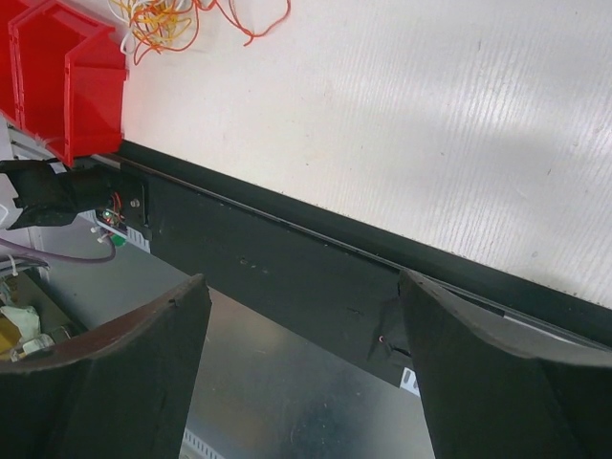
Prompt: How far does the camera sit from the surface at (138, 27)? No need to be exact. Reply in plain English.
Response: The estimated depth of the surface at (138, 27) from the camera is 40 centimeters.

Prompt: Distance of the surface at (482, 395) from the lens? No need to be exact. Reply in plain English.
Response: Looking through the camera, the surface at (482, 395) is about 8 centimeters away.

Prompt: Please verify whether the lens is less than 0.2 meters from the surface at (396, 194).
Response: nope

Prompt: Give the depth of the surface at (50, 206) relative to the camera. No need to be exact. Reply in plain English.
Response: The camera sees the surface at (50, 206) at a depth of 48 centimeters.

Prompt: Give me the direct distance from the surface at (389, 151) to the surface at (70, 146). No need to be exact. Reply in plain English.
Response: The real-world distance between the surface at (389, 151) and the surface at (70, 146) is approximately 40 centimeters.

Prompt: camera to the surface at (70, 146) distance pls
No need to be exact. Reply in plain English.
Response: The range from the camera to the surface at (70, 146) is 47 centimeters.

